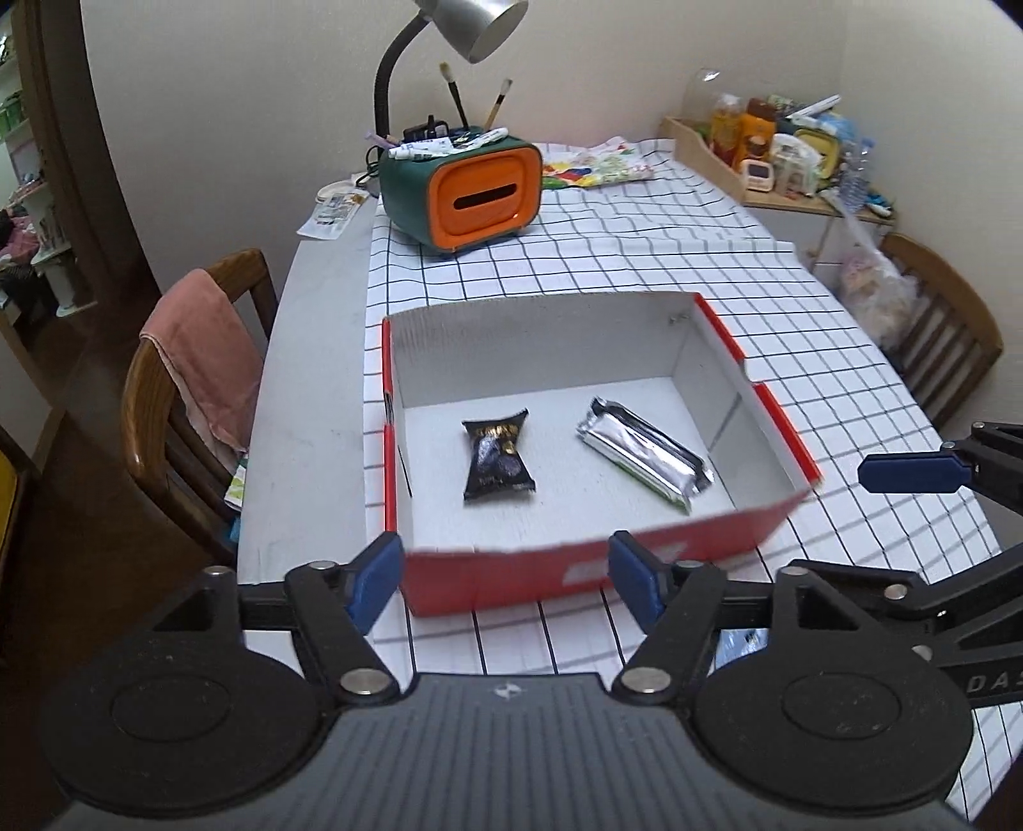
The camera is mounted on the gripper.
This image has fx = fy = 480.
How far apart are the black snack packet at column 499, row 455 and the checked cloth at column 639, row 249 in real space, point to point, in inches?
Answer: roughly 17.4 in
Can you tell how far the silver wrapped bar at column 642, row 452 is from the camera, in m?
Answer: roughly 0.393 m
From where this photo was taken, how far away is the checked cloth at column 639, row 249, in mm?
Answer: roughly 651 mm
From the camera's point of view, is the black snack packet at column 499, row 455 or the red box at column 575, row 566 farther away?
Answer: the black snack packet
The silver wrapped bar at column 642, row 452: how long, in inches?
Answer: roughly 5.0 in
